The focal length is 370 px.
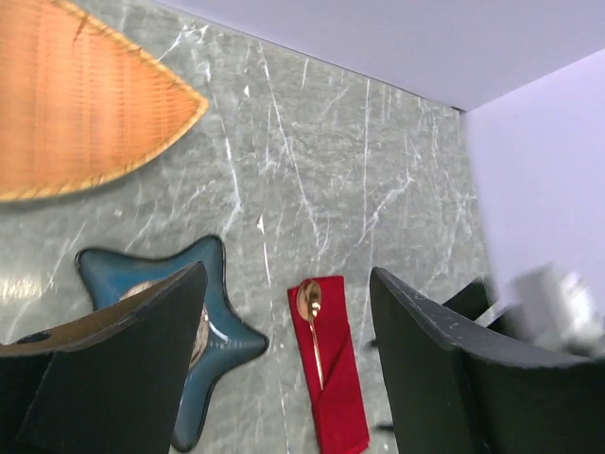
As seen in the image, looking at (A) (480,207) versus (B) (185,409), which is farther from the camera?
(A) (480,207)

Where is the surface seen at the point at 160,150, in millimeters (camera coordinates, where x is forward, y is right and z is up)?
(391, -150, 83)

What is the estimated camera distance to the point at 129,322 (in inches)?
3.42

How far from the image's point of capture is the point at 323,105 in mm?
623

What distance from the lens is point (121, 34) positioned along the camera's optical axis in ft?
1.438

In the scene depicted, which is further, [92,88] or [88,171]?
[92,88]

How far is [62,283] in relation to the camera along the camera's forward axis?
355 mm

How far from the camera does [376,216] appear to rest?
0.647 metres

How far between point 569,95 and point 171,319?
3.068 ft

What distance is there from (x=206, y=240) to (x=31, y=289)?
0.168m

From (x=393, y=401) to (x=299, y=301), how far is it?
0.386 meters

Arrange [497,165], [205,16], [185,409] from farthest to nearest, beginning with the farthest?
[497,165]
[205,16]
[185,409]

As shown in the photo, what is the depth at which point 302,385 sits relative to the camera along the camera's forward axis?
49.2 cm

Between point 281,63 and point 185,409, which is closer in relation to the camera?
point 185,409

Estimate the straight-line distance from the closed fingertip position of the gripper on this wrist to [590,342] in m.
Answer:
0.161

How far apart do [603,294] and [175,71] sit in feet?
2.841

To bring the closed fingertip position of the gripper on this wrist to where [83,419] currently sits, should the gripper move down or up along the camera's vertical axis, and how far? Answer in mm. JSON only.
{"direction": "down", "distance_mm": 18}

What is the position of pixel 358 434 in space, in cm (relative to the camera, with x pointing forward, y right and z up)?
(50.0, 7.8, -27.9)

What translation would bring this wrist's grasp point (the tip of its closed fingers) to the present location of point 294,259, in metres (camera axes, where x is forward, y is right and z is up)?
(0.375, -0.004, -0.025)

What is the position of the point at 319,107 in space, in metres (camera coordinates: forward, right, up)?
(0.615, 0.030, 0.203)

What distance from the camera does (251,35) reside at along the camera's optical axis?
569 millimetres

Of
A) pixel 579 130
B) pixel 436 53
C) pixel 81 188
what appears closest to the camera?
pixel 81 188

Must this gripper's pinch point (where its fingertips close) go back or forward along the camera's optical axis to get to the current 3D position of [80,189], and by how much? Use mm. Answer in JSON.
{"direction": "forward", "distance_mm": 199}

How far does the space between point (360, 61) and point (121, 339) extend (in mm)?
689

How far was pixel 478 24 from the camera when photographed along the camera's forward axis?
60.3 cm

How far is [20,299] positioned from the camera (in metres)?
0.333

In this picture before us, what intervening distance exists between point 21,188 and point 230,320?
0.774 feet
